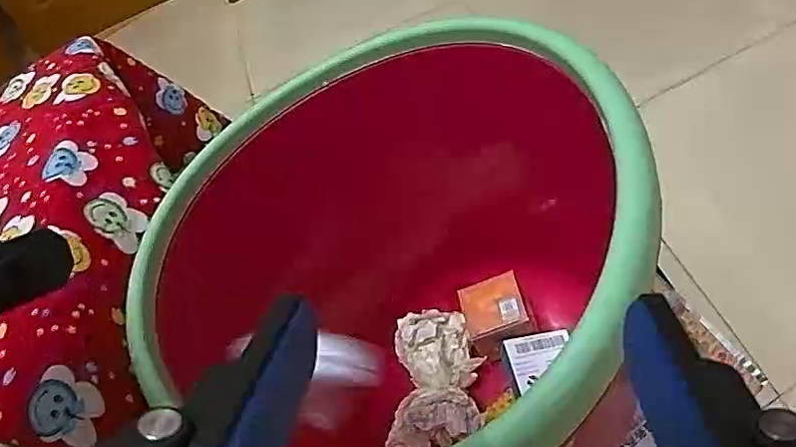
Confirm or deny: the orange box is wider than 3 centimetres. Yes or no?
Yes.
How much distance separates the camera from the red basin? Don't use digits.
Twenty-one centimetres.
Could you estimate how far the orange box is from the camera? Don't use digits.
Forty-three centimetres.
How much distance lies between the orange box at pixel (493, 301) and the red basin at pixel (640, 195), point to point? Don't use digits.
Twenty-four centimetres.
